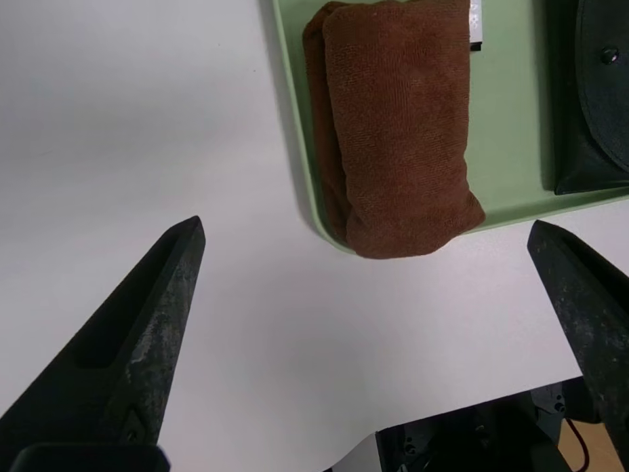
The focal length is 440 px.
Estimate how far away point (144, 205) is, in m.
0.257
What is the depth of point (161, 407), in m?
0.090
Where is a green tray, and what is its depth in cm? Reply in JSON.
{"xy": [507, 154], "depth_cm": 28.5}
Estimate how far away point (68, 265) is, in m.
0.258
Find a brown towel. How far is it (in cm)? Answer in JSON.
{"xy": [386, 48], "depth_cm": 20.1}
